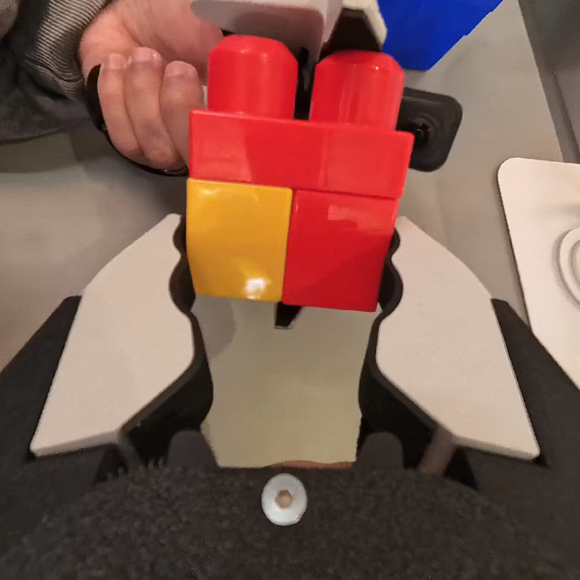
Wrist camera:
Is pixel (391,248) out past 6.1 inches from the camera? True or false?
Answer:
False.
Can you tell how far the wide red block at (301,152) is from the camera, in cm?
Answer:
About 10.2 centimetres.
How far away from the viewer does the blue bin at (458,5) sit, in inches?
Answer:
About 10.3 inches.
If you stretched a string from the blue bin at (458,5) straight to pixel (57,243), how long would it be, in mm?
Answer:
About 344 millimetres.
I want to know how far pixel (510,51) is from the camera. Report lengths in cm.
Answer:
About 38.2 centimetres.
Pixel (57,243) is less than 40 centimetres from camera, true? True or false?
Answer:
True.
